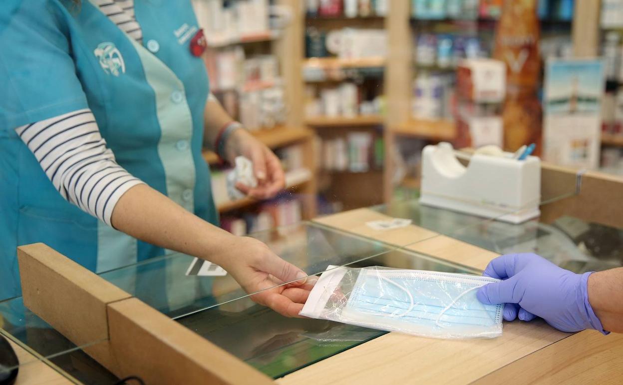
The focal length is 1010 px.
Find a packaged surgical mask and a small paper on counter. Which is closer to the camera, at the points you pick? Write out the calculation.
Packaged surgical mask: at (405, 301), depth ≈ 111.4 cm
Small paper on counter: at (389, 224), depth ≈ 134.8 cm
Depths: 111.4 < 134.8
Closer to the camera: packaged surgical mask
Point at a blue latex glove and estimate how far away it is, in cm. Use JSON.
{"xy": [539, 292], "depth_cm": 107.5}
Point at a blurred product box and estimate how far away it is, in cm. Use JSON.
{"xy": [481, 80], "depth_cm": 268.6}
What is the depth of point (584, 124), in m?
2.639
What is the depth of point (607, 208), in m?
1.382
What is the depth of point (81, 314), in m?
1.014
